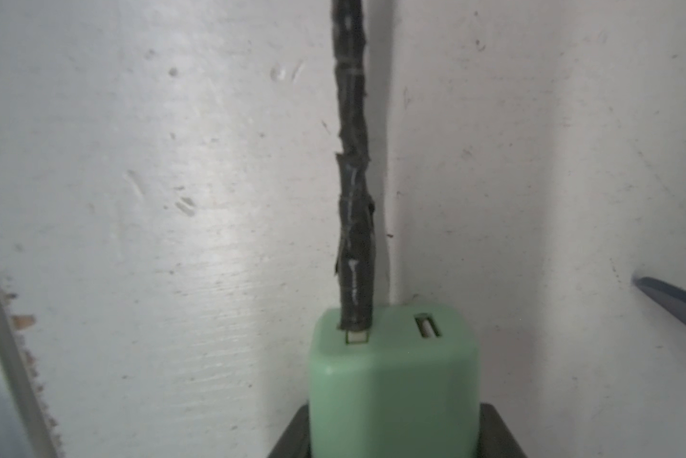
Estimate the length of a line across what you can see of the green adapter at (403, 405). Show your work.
Physical size ~ 3.6 cm
Endpoints: (309, 405), (479, 405)
Apparent size = 479 - 309 = 170 px
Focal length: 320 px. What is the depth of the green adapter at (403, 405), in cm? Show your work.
Depth = focal length * physical size / apparent size = 320 * 3.6 / 170 = 6.8 cm
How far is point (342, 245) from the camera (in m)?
0.07
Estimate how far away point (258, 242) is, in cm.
8.2
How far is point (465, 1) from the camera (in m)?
0.08
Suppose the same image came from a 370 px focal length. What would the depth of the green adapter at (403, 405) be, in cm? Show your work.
Depth = focal length * physical size / apparent size = 370 * 3.6 / 170 = 7.8 cm
